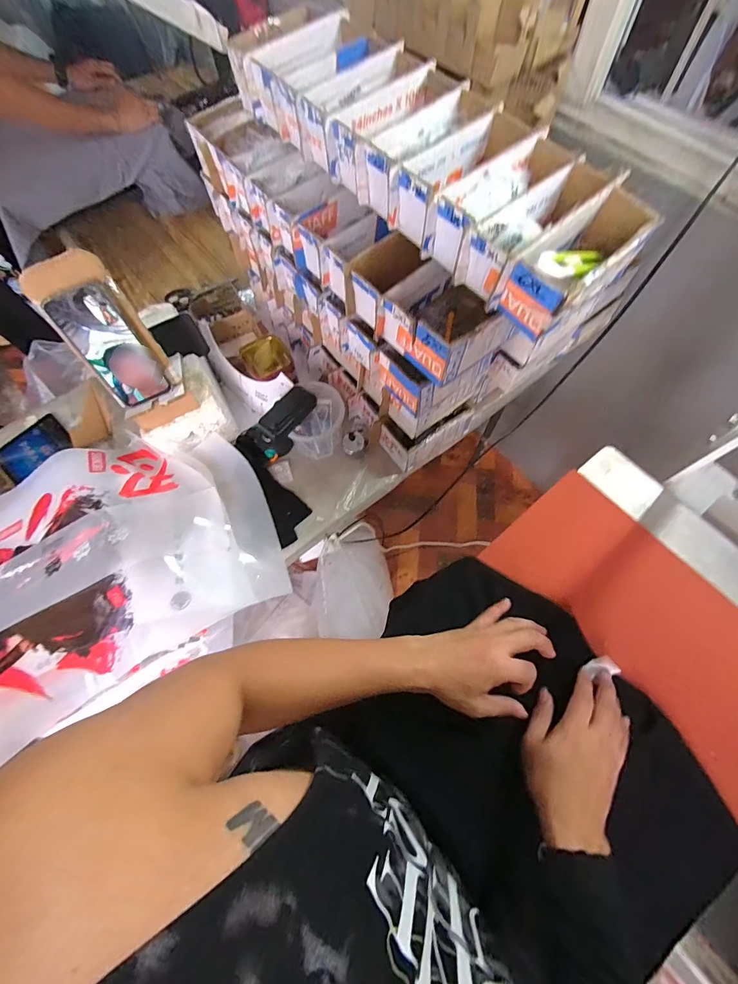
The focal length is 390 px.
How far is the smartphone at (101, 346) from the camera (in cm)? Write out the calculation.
Edge pixels: (70, 291), (148, 403)
True size parallel to the image plane ≈ 19.4 cm
Apparent size = √((148 − 70)² + (403 − 291)²) = 136 px
Distance from the camera = focal length × true size / apparent size = 390 × 19.4 / 136 = 55.6 cm
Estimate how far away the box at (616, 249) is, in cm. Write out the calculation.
Edge pixels: (505, 317), (647, 207)
True size parallel to the image plane ≈ 19.3 cm
Apparent size = √((647 − 505)² + (317 − 207)²) = 180 px
Distance from the camera = focal length × true size / apparent size = 390 × 19.3 / 180 = 41.8 cm
